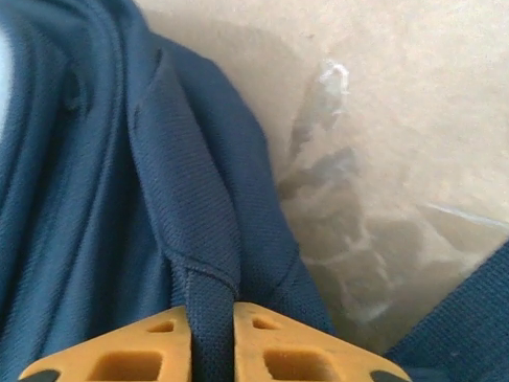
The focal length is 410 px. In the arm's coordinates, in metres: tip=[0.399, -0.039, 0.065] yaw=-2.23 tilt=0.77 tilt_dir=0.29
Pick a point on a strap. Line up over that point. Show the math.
Strap: at (195, 211)
Spot straight below the gripper: (263, 300)
Offset right in the image ≈ -0.002 m
Offset up in the image ≈ 0.026 m
Image right, in the arm's axes = (cos(yaw), sin(yaw)) = (cos(-2.23), sin(-2.23)) = (-0.612, -0.790)
Image up, in the arm's axes = (-sin(yaw), cos(yaw)) = (0.790, -0.612)
Move = offset right × image right + offset up × image up = -0.002 × (-0.612, -0.790) + 0.026 × (0.790, -0.612) = (0.022, -0.014) m
Target = tip + move = (0.399, -0.039) + (0.022, -0.014) = (0.421, -0.053) m
Length of the move = √(0.022² + (-0.014)²) = 0.026 m
Lined up before moving (within 0.02 m)? 0.026 ≥ 0.02, so no
